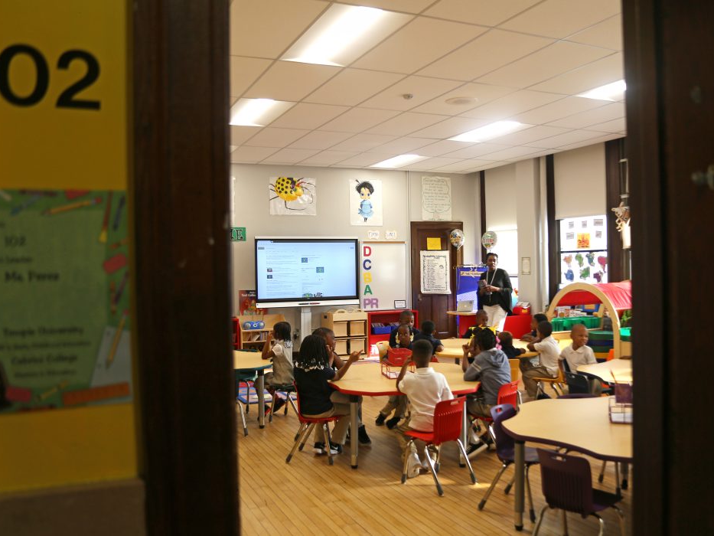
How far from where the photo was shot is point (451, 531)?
3.49 metres

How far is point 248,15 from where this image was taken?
12.8 ft

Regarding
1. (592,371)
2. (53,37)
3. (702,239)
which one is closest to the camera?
(53,37)

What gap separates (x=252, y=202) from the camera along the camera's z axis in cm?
948

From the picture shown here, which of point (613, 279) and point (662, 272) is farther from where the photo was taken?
point (613, 279)

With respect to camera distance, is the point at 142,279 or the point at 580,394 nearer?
the point at 142,279

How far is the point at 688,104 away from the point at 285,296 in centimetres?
849

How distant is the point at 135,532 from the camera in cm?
87

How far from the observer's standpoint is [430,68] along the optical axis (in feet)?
16.6

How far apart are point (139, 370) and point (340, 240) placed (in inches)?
356

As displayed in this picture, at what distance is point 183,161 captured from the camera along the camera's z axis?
2.93ft

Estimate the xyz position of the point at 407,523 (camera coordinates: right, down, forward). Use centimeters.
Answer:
(31, 157, 361)

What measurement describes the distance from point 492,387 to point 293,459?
174cm

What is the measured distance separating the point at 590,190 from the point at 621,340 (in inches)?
123

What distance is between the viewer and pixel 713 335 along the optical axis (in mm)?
1199

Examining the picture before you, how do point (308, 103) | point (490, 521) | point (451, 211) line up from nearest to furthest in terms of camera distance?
point (490, 521), point (308, 103), point (451, 211)

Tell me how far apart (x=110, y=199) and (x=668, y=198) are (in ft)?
3.52

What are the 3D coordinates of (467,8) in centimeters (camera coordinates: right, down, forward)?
(73, -170, 387)

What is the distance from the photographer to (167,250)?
88 cm

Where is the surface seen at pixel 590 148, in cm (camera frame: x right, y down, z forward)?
(349, -179, 886)

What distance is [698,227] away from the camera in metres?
1.21

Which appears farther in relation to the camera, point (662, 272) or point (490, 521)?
point (490, 521)

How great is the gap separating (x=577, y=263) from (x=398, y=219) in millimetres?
3105
